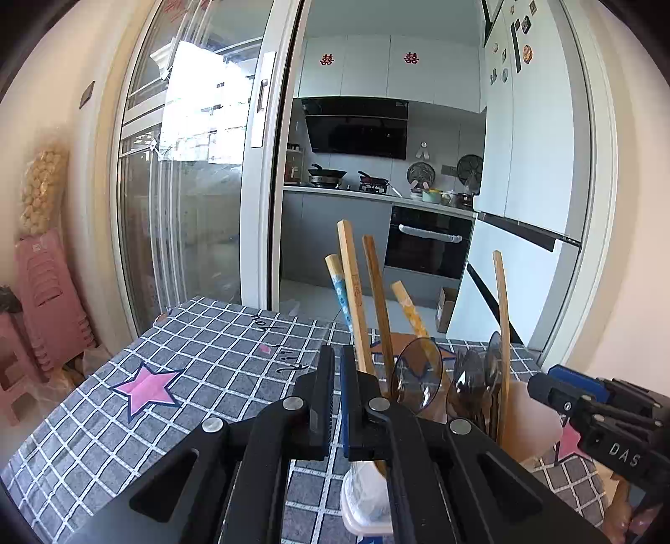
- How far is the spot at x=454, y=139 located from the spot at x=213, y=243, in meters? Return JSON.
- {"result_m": 2.17}
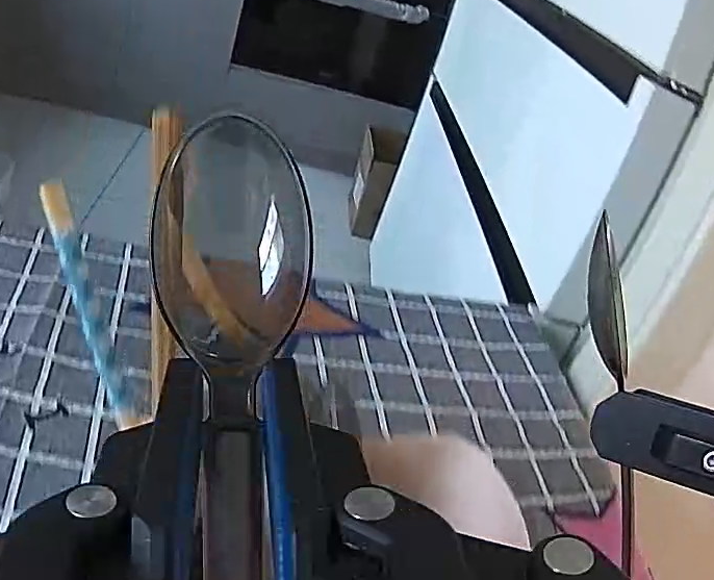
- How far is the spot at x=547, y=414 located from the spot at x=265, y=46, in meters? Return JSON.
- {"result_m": 1.57}
